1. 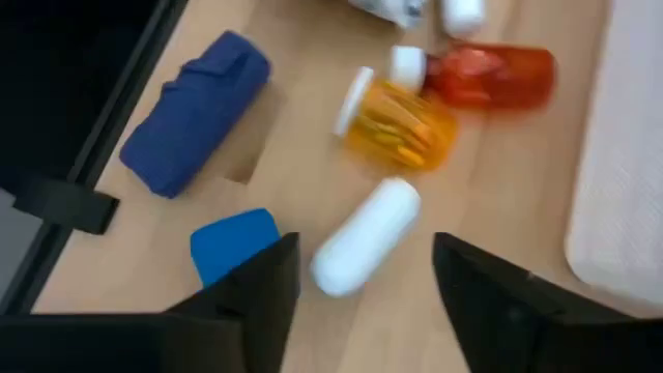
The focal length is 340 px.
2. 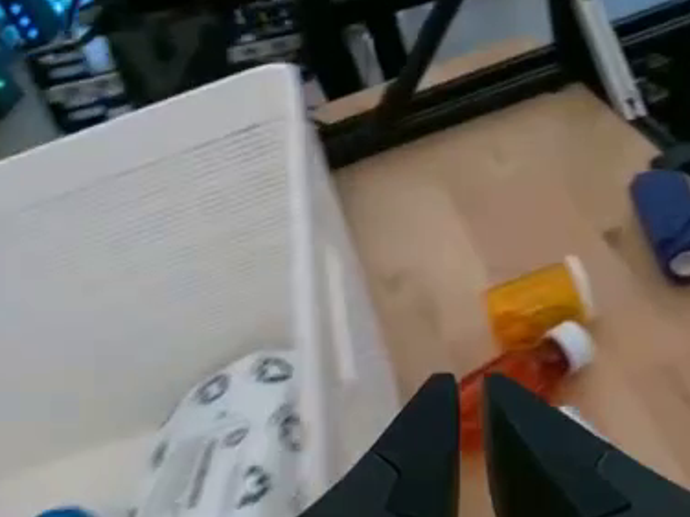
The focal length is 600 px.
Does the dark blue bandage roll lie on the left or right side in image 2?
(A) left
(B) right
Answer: B
